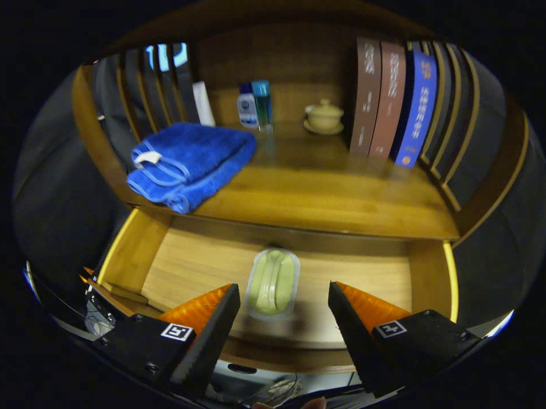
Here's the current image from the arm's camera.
Input: What's the camera-distance offset of the lidded cup at (x=323, y=116) beyond the countertop at (x=314, y=196)? Answer in cm.
Output: 8.4
Input: What depth would a depth sensor at the camera report for the folded blue towel at (x=189, y=165)? Answer in cm.
Output: 22.2
Input: Tell me the distance between the camera and the drawer at (x=189, y=261). Answer in cm.
Output: 30.7
Input: Which of pixel (x=337, y=91) or the pale green dish at (x=273, y=282) is the shorter distance from the camera?
Output: pale green dish at (x=273, y=282)
Input: Which one is deeper in the image, pixel (x=298, y=147) or pixel (x=292, y=226)?
Output: pixel (x=298, y=147)
Input: How far is pixel (x=213, y=188) away from the folded blue towel at (x=189, y=165)? Answer in cm.
Output: 5.1
Input: Is pixel (x=213, y=188) or is pixel (x=316, y=117) the farther one from the camera?
Output: pixel (x=316, y=117)
